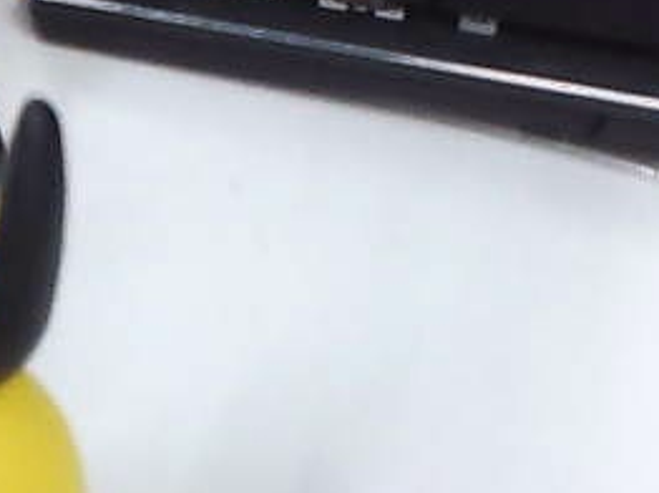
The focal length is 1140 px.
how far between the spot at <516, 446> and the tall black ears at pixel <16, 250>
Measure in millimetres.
96 millimetres
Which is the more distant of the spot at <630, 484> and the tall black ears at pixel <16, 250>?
The spot at <630, 484>
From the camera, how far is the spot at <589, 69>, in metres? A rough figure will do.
0.20 metres
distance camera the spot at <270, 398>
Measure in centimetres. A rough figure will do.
18 centimetres
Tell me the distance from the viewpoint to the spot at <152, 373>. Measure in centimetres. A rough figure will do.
17 centimetres
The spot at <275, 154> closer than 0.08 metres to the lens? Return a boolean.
False
